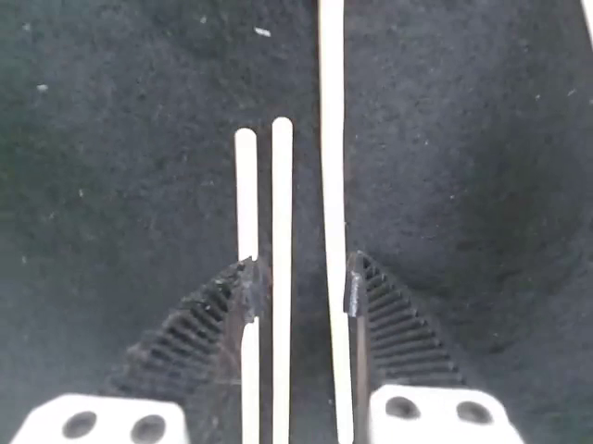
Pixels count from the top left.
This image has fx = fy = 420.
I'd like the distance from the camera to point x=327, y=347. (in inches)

5.9 in

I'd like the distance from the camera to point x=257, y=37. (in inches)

4.6 in

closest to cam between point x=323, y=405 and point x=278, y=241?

point x=278, y=241

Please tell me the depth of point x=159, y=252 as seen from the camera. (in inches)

5.4 in

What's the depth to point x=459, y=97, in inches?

4.9 in

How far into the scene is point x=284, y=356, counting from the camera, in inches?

5.9 in

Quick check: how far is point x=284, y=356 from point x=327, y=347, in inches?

0.6 in

